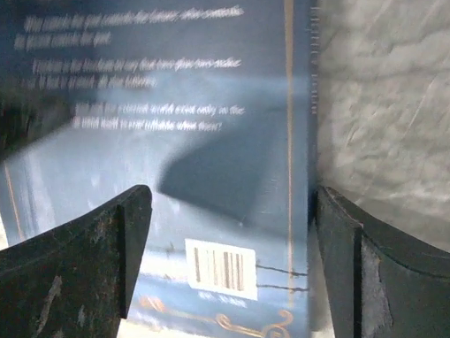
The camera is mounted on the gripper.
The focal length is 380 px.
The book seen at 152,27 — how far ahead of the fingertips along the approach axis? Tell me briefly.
The approach-axis offset between the TCP and the book seen at 152,27 is 4.3 cm.
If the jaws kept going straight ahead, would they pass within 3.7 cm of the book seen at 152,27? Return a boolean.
false
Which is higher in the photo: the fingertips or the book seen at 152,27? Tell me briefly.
The book seen at 152,27 is higher in the photo.
